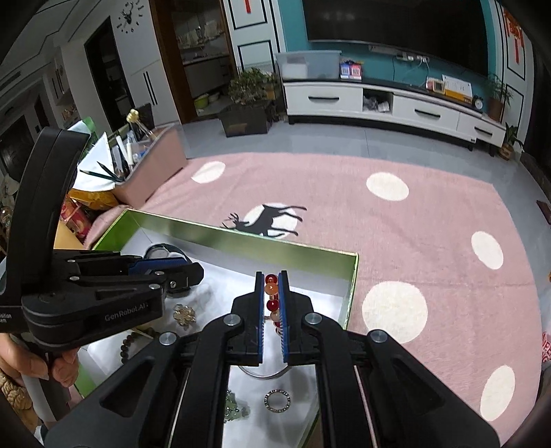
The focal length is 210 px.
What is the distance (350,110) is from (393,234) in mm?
1495

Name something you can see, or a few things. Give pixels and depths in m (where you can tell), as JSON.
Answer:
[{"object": "small stone-set ring", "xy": [277, 401]}, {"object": "gold brooch", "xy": [184, 315], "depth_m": 0.188}]

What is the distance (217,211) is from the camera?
31.1 centimetres

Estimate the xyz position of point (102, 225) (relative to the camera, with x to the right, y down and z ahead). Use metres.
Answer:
(-0.327, 0.003, 0.312)

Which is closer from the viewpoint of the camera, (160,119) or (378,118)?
(378,118)

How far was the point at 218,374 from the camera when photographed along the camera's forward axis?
47mm

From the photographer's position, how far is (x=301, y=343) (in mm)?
67

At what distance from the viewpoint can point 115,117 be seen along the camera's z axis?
2570 mm

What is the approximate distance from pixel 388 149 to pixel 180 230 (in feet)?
4.663

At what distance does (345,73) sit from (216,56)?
2559mm

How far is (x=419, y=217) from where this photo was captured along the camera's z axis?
0.800 feet

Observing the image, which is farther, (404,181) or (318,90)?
(318,90)

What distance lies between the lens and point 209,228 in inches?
7.20

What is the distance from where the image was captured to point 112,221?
12.79 inches

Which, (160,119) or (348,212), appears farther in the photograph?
(160,119)

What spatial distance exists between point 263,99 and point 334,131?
667 mm

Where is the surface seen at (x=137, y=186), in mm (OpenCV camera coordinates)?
(-257, -72, 341)

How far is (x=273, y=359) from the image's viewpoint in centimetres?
15.8
